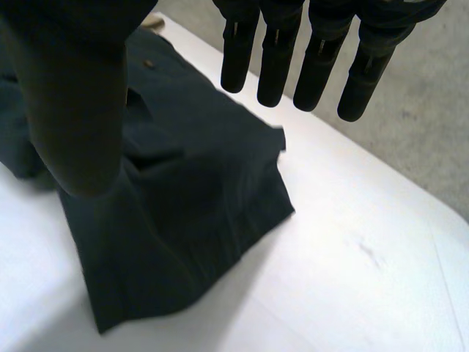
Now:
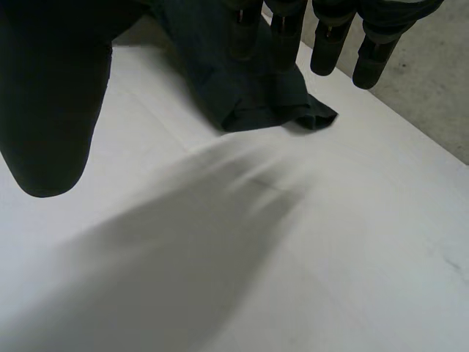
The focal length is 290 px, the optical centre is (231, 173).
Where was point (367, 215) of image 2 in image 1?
[288, 217]
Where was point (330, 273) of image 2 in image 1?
[254, 278]
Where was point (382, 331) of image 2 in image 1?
[304, 324]
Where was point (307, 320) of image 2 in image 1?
[231, 328]
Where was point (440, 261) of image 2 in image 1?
[354, 249]
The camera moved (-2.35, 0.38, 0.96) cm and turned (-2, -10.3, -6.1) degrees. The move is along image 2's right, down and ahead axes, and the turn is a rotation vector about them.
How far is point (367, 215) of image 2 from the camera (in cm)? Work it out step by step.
Match in image 1: (288, 217)
Lens distortion: small
With the camera's turn undone = (288, 217) rotated by (2, 10.3, 6.1) degrees = (339, 218)
Parallax in x = 339 - 367 = -28 px
Pixels from centre = 339 - 231 = 108 px
Depth = (focal length × move right - pixels from centre × move ahead) / parallax = (290 × (-2.35) - 108 × 0.96) / (-28) = (-681.5 - 103.68) / (-28) = -785.18 / (-28) = 28.0 cm
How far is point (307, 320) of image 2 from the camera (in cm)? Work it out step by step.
Match in image 1: (231, 328)
Lens distortion: small
With the camera's turn undone = (231, 328) rotated by (2, 10.3, 6.1) degrees = (267, 319)
Parallax in x = 267 - 307 = -40 px
Pixels from centre = 267 - 231 = 36 px
Depth = (focal length × move right - pixels from centre × move ahead) / parallax = (290 × (-2.35) - 36 × 0.96) / (-40) = (-681.5 - 34.56) / (-40) = -716.06 / (-40) = 17.9 cm
